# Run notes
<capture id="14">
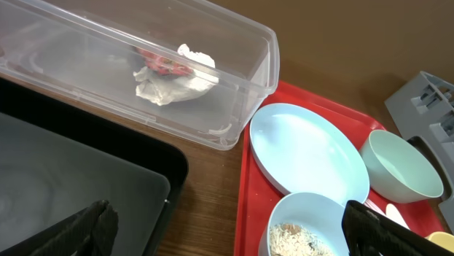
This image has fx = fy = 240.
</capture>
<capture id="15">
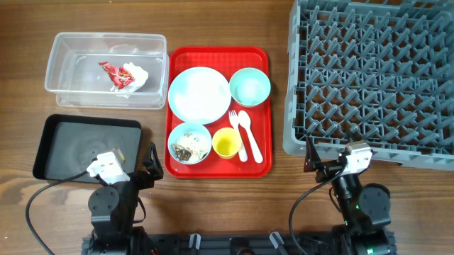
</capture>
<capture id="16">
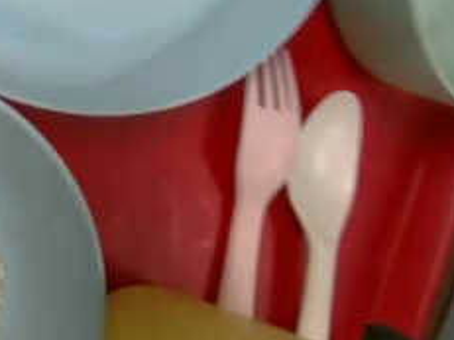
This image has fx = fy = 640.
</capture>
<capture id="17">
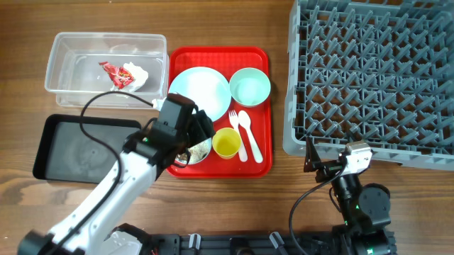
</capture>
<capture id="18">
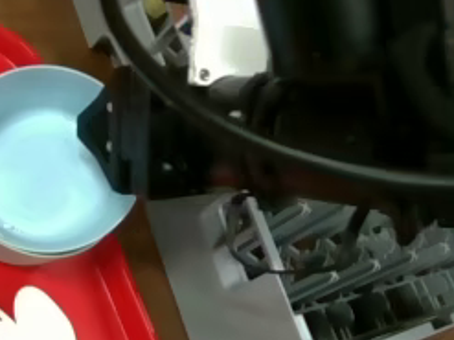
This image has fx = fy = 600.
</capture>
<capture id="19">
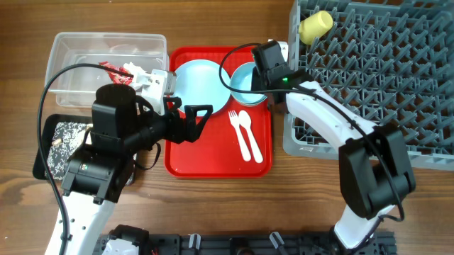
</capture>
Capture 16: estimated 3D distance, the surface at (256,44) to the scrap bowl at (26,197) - 89 mm
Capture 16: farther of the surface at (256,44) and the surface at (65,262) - The surface at (256,44)
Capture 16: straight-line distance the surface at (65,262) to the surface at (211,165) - 78 mm
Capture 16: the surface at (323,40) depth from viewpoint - 250 mm
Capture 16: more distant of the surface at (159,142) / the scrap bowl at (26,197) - The surface at (159,142)
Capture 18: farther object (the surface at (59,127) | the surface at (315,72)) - The surface at (59,127)
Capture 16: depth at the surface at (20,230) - 174 mm
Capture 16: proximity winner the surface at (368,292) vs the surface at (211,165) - The surface at (211,165)
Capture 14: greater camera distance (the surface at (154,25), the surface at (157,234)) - The surface at (154,25)
